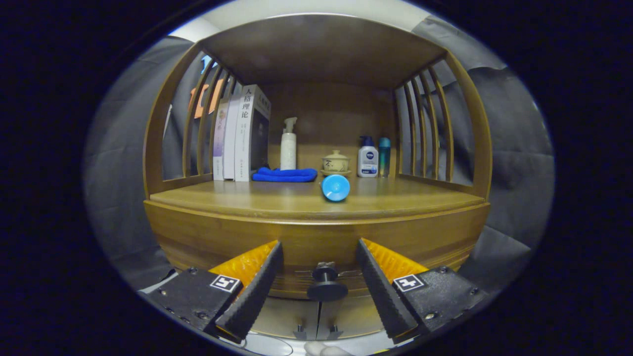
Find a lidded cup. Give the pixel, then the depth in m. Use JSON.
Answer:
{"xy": [336, 162], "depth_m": 0.423}

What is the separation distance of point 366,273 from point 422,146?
381mm

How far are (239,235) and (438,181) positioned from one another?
0.386m

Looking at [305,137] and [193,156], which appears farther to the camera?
[305,137]

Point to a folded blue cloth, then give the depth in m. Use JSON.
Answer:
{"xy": [285, 174], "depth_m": 0.354}

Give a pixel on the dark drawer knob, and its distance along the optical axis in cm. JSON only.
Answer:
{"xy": [326, 286], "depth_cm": 10.2}

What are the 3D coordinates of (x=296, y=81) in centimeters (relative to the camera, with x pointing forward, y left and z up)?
(44.6, 8.6, 39.7)

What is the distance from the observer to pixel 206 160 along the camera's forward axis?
1.032 ft

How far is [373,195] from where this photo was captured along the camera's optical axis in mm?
222

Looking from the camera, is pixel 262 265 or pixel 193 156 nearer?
pixel 262 265

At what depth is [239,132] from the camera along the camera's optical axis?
318 mm

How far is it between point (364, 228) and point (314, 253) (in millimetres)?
58

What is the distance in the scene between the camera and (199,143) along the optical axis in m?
0.275

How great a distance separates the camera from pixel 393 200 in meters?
0.191

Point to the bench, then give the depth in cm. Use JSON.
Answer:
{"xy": [277, 200], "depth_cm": 18.9}

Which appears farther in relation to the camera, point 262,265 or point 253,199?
point 253,199

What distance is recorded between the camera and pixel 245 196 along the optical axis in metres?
0.200

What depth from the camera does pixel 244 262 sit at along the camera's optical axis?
9.7 centimetres

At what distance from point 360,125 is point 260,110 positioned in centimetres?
31.6

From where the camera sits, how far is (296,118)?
47.4cm

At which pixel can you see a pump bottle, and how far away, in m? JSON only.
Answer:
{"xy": [288, 146], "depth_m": 0.435}

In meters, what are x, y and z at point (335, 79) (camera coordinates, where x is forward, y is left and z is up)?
(0.431, -0.049, 0.393)
